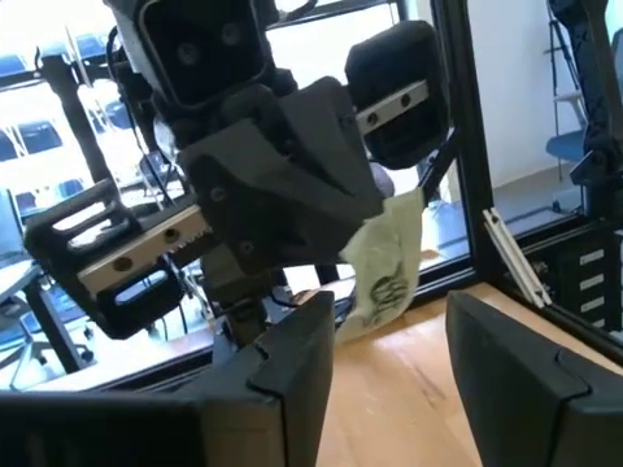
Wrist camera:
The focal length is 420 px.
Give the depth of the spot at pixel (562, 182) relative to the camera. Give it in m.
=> 3.215 m
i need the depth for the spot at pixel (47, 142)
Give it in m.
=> 2.760 m
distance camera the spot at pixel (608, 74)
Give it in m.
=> 0.596 m
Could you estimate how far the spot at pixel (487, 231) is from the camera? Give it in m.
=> 0.616 m
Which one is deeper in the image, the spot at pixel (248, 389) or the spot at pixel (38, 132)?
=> The spot at pixel (38, 132)
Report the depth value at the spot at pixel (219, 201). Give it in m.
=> 0.157 m
